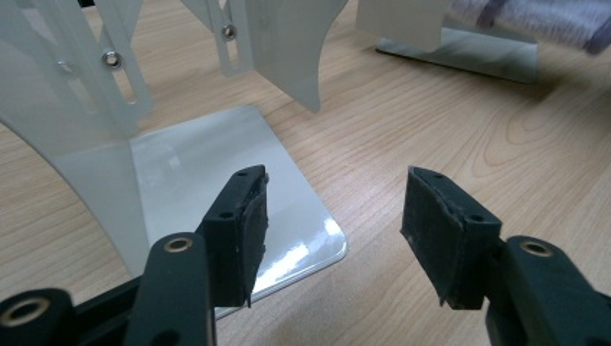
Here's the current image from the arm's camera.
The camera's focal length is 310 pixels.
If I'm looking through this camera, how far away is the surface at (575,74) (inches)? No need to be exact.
10in
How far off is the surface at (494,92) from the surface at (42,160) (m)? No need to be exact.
0.31m
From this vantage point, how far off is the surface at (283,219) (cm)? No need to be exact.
16cm
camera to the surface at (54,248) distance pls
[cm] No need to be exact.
15cm
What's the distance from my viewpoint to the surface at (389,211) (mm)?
160mm
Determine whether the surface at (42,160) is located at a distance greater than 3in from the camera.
yes
